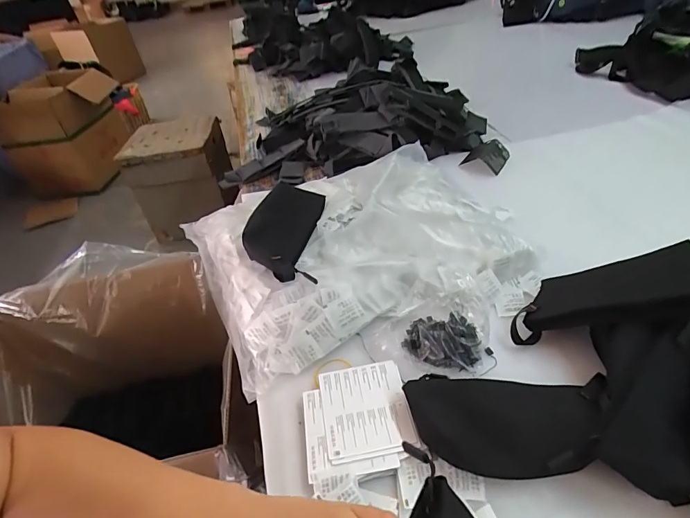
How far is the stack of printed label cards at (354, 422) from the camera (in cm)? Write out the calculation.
Opposite edges: (305, 440), (413, 420)
Real span ≈ 11.9 cm
Span in pixels = √((413 - 305)² + (440 - 420)²) = 110 px
Focal length ≈ 400 px
Distance from the camera = focal length × real span / span in pixels = 400 × 11.9 / 110 = 43.3 cm
